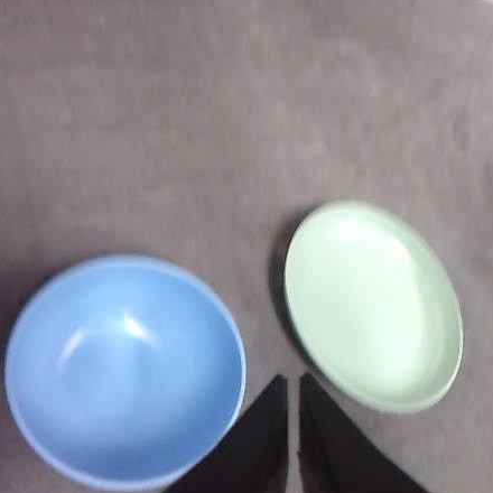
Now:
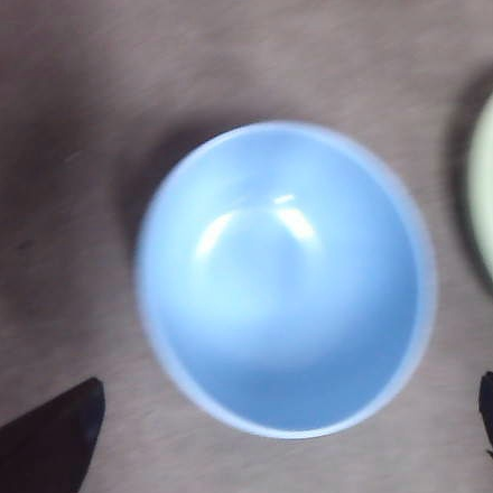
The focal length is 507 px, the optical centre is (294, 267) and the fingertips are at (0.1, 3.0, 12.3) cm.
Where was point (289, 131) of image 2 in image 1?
[128, 265]
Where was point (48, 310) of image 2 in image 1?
out of view
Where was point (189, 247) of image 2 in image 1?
[51, 360]
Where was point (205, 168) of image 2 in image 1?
[58, 299]
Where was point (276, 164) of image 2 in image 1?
[118, 290]
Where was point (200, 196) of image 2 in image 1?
[56, 320]
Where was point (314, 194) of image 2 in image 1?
[152, 309]
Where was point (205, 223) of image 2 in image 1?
[63, 341]
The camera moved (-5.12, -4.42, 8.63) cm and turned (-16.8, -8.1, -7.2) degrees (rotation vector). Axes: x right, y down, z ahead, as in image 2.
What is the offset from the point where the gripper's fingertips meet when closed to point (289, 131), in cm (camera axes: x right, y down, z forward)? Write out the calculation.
Match in image 1: (128, 265)
Lens distortion: small
Corrected for the turn = (128, 265) rotated by (16.8, 8.1, 7.2) degrees = (209, 98)
Disparity in x = 209 - 289 = -80 px
Pixels from centre = 209 - 294 = -85 px
Depth = (focal length * move right - pixels from centre * move ahead) / disparity = (507 * (-5.12) - (-85) * 8.63) / (-80) = (-2595.84 - (-733.55)) / (-80) = -1862.29 / (-80) = 23.3 cm
Right of the camera = (x - centre x) * depth / focal length = (289 - 294) * 23.3 / 507 = -0.2 cm
Down from the camera = (y - centre y) * depth / focal length = (131 - 267) * 23.3 / 507 = -6.3 cm
Offset = (right, down, depth) - fingertips = (-0.2, -6.3, 23.3) - (0.1, 3.0, 12.3) = (-0.3, -9.3, 11.0) cm
Would closing now pinch that exact spot? no
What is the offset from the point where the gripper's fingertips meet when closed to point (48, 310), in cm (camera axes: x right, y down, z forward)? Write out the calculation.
Match in image 1: out of view, so can't triangulate
Estimated depth: about 22.9 cm
Right of the camera = (x - centre x) * depth / focal length = (48 - 294) * 22.9 / 507 = -11.1 cm
Down from the camera = (y - centre y) * depth / focal length = (310 - 267) * 22.9 / 507 = 1.9 cm
Offset = (right, down, depth) - fingertips = (-11.1, 1.9, 22.9) - (0.1, 3.0, 12.3) = (-11.2, -1.1, 10.6) cm
Would closing now pinch that exact spot? no
